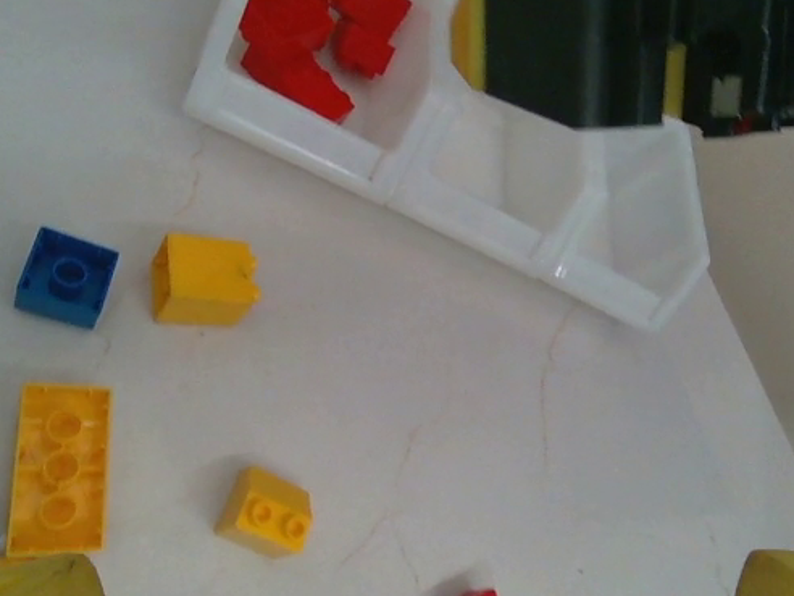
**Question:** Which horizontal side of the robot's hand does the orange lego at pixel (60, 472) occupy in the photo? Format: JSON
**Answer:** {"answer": "left"}

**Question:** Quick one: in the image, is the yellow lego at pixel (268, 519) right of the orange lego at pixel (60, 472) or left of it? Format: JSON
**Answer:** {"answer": "right"}

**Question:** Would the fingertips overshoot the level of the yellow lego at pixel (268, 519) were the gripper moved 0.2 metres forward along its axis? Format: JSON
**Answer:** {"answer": true}

